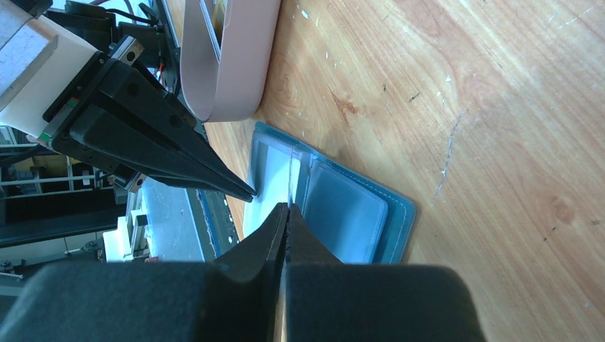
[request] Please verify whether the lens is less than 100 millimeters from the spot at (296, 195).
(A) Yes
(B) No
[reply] B
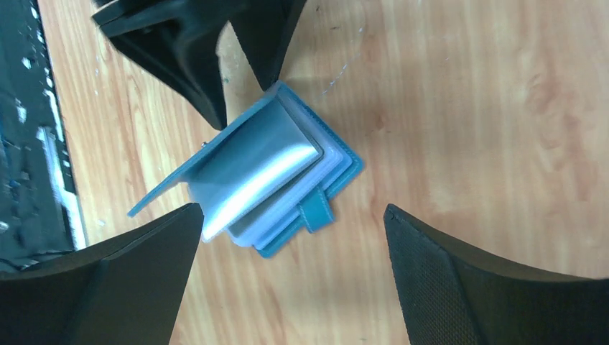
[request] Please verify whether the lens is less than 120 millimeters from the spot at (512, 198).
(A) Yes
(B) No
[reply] B
